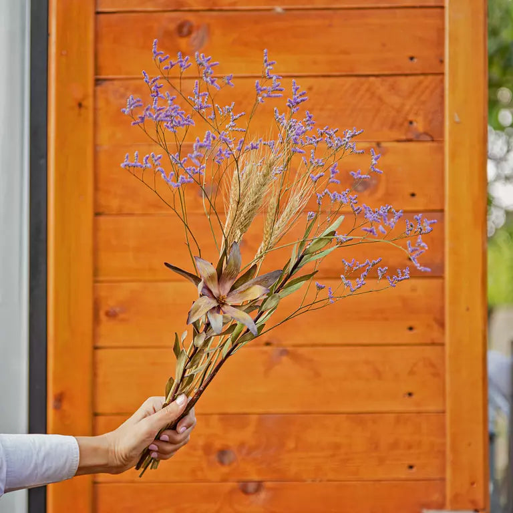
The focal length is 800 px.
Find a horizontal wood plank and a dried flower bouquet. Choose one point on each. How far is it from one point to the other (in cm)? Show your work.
Horizontal wood plank: at (365, 310), depth: about 119.0 cm
Dried flower bouquet: at (248, 197), depth: about 88.4 cm
Gap across the image: about 22.4 cm
Depth gap = 119.0 - 88.4 = 30.6 cm
Distance = sqrt(gap across the image^2 + depth gap^2) = sqrt(22.4^2 + 30.6^2) = 37.9 cm
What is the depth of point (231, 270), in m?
0.872
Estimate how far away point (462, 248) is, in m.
1.189
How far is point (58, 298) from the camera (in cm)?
119.1
